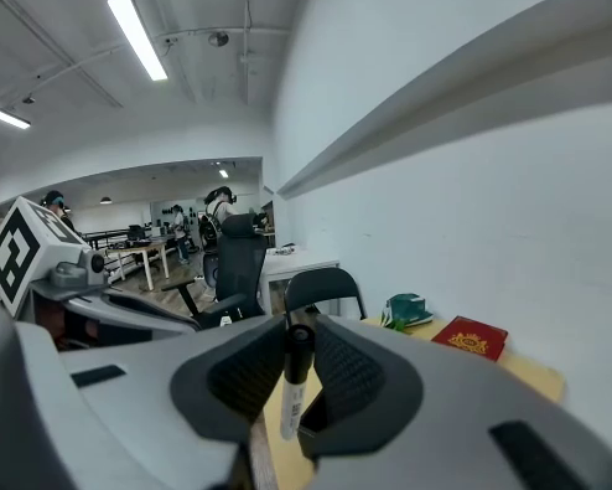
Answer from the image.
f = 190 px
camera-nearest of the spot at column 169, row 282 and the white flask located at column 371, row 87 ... No white flask visible
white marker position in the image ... column 294, row 385
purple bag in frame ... No
